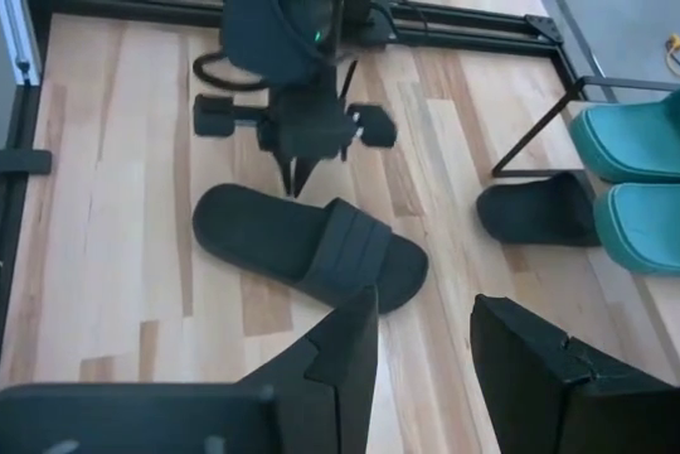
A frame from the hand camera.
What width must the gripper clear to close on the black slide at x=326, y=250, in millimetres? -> Approximately 90 mm.
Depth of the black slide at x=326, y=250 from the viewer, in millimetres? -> Approximately 402 mm.
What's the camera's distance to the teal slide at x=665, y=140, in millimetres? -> Approximately 419 mm.
